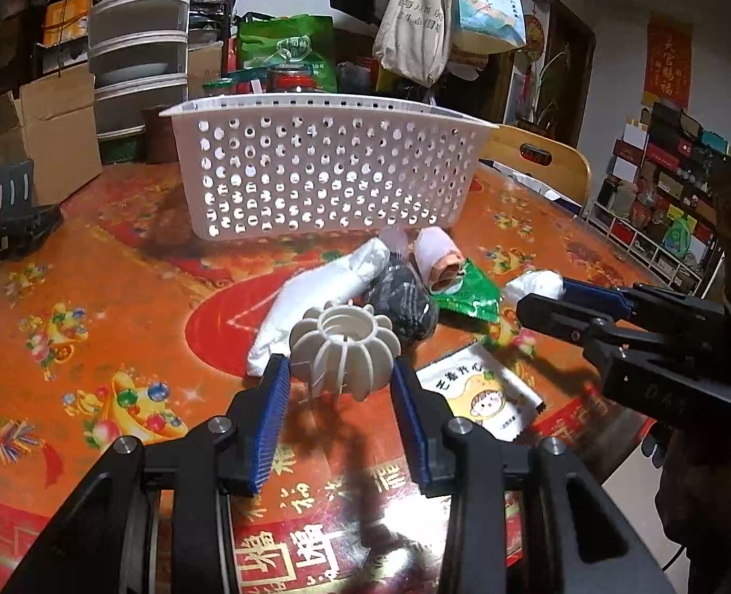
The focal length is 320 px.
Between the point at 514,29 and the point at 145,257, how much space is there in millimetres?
1162

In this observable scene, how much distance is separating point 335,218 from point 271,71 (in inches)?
23.72

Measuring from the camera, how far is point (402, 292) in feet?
0.586

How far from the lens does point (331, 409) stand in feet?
0.532

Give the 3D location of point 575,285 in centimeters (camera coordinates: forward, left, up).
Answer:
(17.0, -13.0, 0.5)

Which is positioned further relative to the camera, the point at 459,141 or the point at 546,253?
the point at 546,253

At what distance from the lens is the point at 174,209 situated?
32.3 cm

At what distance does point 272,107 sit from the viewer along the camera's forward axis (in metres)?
0.194

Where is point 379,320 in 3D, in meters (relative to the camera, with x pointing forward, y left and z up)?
(0.130, -0.006, -0.009)

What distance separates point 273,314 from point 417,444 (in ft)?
0.400

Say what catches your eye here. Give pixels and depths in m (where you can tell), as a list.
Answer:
- white ribbed ball (342,353): 0.113 m
- white perforated basket (316,168): 0.237 m
- black stand (19,215)
- round red-orange table (85,327): 0.166 m
- white printed sachet (485,394): 0.165 m
- long white roll (316,294): 0.175 m

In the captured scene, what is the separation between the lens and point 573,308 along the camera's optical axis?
13.5 centimetres

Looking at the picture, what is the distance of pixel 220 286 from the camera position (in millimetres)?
226

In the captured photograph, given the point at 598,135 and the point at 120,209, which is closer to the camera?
the point at 120,209

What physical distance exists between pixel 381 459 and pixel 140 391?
13.5 cm

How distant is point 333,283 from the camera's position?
6.96 inches

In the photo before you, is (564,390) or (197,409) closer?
(197,409)

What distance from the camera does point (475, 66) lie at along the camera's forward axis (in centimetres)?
89.5
